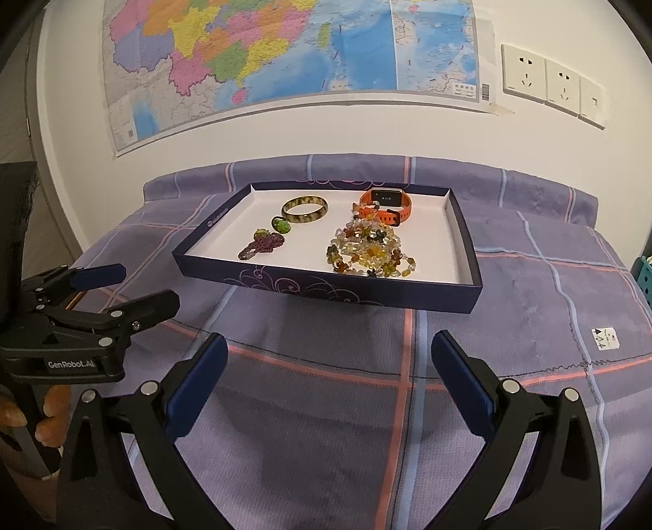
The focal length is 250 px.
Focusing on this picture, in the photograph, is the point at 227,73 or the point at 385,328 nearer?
the point at 385,328

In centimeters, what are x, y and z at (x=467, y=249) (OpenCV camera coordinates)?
(13.2, -1.4, 20.8)

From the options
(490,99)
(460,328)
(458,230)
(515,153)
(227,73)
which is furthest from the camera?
(227,73)

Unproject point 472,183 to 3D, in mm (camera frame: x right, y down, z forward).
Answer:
(239, -133, 347)

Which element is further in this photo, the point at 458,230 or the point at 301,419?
the point at 458,230

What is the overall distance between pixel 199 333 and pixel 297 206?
223mm

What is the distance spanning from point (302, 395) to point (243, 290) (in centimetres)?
12.1

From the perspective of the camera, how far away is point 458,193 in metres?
0.362

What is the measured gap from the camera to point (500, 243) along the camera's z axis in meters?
0.242

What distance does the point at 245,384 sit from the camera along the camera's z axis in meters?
0.156

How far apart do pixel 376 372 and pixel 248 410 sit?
0.295 feet

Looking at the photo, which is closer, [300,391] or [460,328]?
[300,391]

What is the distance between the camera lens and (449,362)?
91 mm

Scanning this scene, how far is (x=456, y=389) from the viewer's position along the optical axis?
0.081 metres

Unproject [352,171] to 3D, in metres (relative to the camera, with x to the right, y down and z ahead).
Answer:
(0.044, -0.156, 0.398)

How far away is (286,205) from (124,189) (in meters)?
0.689

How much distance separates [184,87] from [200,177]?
21.4 centimetres

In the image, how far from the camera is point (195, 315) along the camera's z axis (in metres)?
0.210

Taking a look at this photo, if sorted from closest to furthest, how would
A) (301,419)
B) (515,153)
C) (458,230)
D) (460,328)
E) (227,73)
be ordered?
(301,419)
(460,328)
(458,230)
(515,153)
(227,73)

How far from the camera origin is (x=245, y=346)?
182 millimetres

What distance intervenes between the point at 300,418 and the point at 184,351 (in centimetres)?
11.5

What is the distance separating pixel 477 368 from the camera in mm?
75

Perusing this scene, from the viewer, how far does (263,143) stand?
1.406 ft
